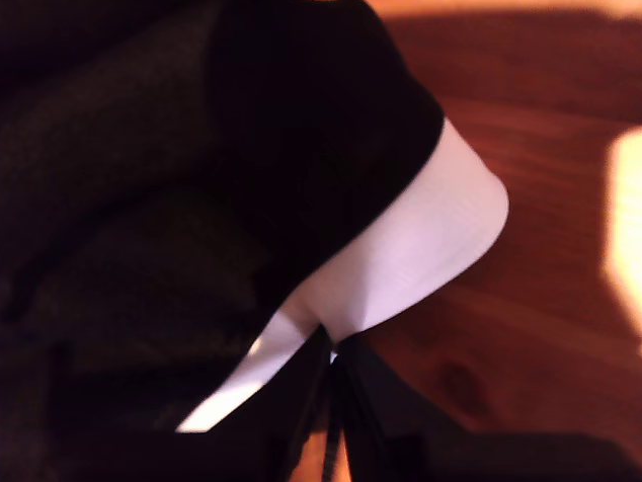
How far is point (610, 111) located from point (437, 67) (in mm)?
38

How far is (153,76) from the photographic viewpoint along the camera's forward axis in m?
0.131

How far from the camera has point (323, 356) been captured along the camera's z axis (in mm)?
109

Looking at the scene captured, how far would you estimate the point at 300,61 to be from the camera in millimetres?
124

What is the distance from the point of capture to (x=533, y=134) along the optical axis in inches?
4.01

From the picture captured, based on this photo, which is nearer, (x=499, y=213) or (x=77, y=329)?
(x=499, y=213)

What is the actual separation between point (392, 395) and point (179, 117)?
0.312 feet

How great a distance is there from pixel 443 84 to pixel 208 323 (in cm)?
9.4

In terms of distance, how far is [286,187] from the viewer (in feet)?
0.425

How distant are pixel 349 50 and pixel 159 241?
3.00 inches

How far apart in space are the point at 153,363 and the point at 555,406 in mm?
114

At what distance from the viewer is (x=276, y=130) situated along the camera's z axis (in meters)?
0.128

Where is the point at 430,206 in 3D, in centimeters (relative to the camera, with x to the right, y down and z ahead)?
(2.7, -0.9, 11.2)

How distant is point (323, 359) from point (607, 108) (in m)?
0.081

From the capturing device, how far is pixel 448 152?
11.0 cm

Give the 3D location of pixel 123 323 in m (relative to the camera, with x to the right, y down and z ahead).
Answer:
(-0.061, 0.026, 0.144)

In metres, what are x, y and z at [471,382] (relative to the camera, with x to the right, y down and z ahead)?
(0.038, 0.036, 0.118)

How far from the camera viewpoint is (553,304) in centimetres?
10.5

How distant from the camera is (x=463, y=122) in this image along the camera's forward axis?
11.0 centimetres

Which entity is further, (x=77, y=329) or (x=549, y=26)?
(x=77, y=329)
